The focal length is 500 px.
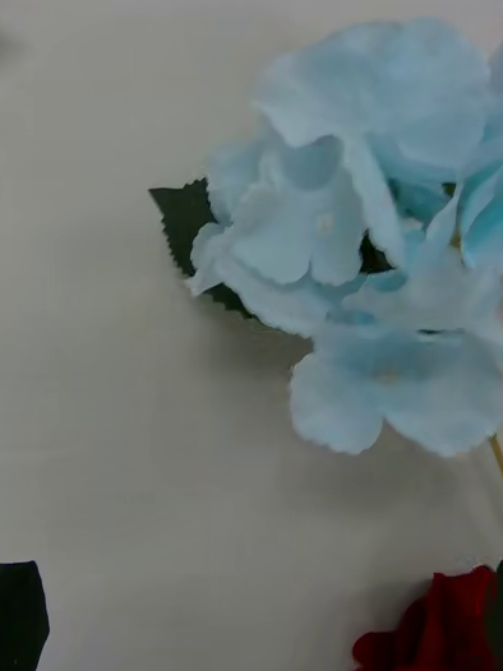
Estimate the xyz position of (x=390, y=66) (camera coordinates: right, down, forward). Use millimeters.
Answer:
(37, -71, 129)

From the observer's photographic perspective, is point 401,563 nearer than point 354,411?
No

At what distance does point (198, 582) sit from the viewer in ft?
0.597

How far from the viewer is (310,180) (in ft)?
0.404

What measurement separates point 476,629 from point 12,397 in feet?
0.559

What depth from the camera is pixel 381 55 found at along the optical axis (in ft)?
0.425

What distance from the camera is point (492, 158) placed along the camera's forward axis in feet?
0.352

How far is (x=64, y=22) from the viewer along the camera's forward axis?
0.652ft

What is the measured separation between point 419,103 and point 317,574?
165 mm

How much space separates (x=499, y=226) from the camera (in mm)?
105

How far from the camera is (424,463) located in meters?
0.205

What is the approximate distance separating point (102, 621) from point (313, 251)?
0.484ft

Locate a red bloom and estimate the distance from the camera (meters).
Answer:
(432, 661), 0.155 meters

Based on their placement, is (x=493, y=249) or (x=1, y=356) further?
(x=1, y=356)

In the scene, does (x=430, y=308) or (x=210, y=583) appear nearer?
(x=430, y=308)

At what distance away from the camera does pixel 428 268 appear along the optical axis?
0.332ft

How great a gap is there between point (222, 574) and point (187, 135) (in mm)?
171

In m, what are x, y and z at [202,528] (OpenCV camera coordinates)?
(-0.018, 0.071, 0.185)
